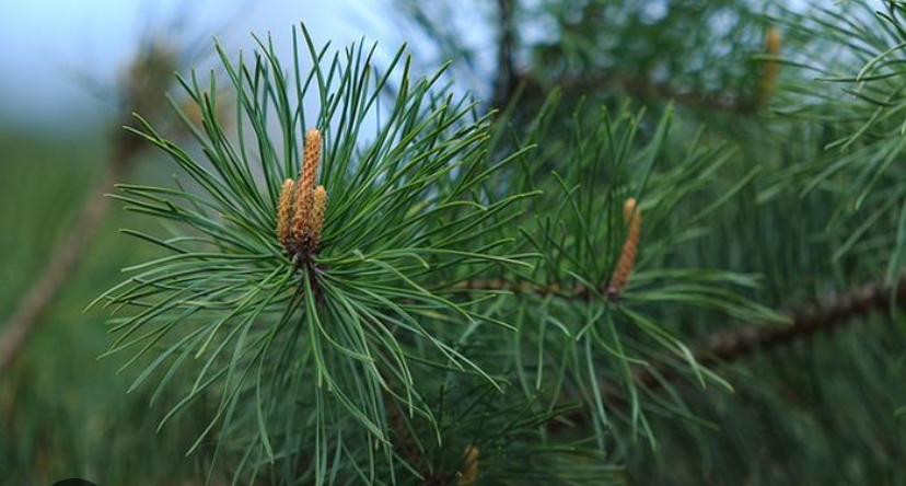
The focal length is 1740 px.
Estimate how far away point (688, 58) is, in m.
0.679
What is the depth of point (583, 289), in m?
0.532
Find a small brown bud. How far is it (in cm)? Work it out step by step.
Location: (626, 251)
Edges: (615, 299), (635, 199)
Size in pixels = √((635 − 615)² + (299 − 199)²) = 102 px
True size ≈ 3.1 cm
Distance = focal length × true size ÷ size in pixels = 1740 × 3.1 ÷ 102 = 52.9 cm
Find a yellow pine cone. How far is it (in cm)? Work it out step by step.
Location: (306, 183)
Edges: (298, 239), (314, 129)
Size in pixels = √((314 − 298)² + (239 − 129)²) = 111 px
True size ≈ 2.8 cm
Distance = focal length × true size ÷ size in pixels = 1740 × 2.8 ÷ 111 = 43.9 cm
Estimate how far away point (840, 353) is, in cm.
61.8
